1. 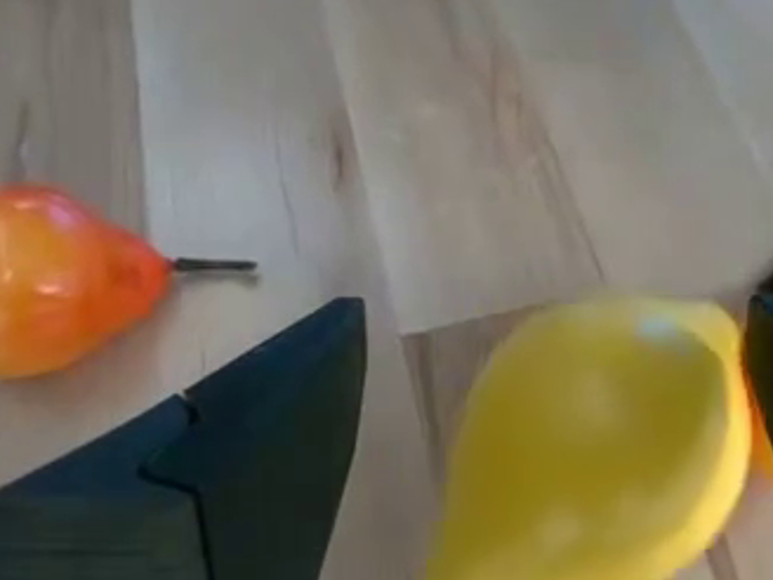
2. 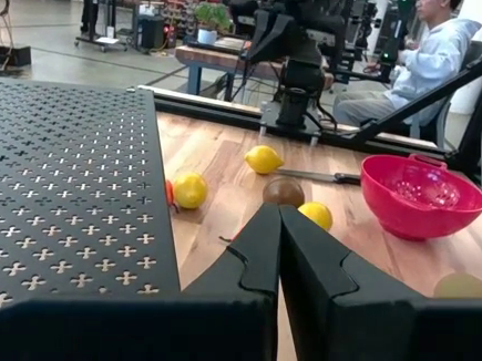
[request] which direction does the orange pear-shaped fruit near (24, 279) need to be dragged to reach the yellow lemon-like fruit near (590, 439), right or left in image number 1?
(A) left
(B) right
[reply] B
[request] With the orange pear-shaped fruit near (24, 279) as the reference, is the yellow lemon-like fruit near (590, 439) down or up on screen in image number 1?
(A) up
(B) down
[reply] B
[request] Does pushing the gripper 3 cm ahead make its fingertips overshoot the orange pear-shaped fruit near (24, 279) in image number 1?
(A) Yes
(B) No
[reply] A
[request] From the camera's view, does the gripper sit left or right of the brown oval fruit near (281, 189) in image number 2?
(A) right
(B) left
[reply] B
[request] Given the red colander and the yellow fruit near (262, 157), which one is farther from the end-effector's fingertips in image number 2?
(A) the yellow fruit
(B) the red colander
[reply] A
